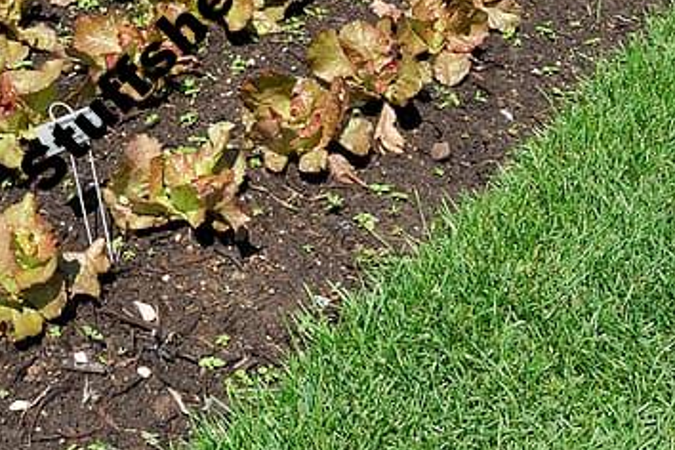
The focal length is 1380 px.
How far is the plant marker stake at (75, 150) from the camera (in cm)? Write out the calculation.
Edge pixels: (75, 106), (88, 248)
Actual size ≈ 29.0 cm
Apparent size = √((88 − 75)² + (248 − 106)²) = 143 px
Distance = focal length × actual size / apparent size = 1380 × 29.0 / 143 = 279.9 cm
